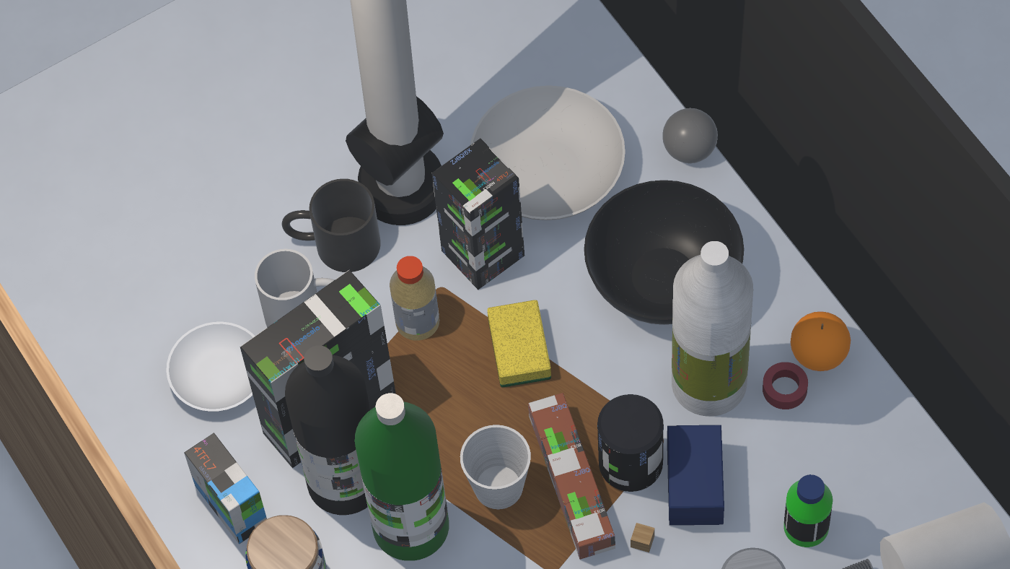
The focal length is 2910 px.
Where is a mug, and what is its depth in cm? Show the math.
Position in the image: (340, 225)
Edges: (312, 196), (375, 259)
Apparent span = sqrt((375 - 312)**2 + (259 - 196)**2) = 89 px
Real span ~ 10.6 cm
Distance = focal length * real span / apparent span = 2910 * 10.6 / 89 = 346.6 cm
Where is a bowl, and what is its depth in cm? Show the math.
Position in the image: (653, 244)
Edges: (601, 295), (715, 196)
Apparent span = sqrt((715 - 601)**2 + (295 - 196)**2) = 151 px
Real span ~ 17.9 cm
Distance = focal length * real span / apparent span = 2910 * 17.9 / 151 = 345.0 cm
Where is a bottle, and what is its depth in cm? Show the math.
Position in the image: (402, 479)
Edges: (363, 482), (441, 470)
Apparent span = sqrt((441 - 363)**2 + (482 - 470)**2) = 79 px
Real span ~ 8.5 cm
Distance = focal length * real span / apparent span = 2910 * 8.5 / 79 = 313.1 cm
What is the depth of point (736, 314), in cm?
317.7
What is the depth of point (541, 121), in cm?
356.9
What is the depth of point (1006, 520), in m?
3.302
